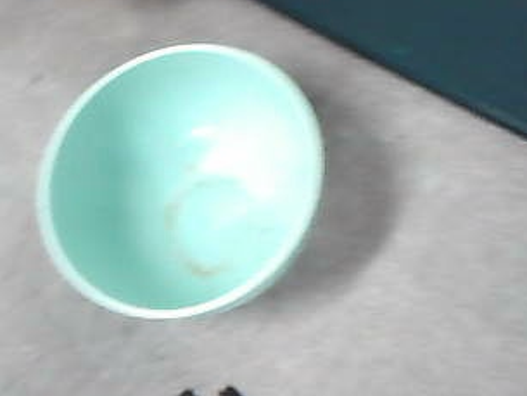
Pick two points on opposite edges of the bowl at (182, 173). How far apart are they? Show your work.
Physical span ≈ 11.8 cm
Edge pixels: (40, 181), (320, 181)
Span in the image = 320 - 40 = 280 px
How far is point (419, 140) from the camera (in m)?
0.350
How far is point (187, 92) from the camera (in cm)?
34.9
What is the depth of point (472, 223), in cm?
33.0
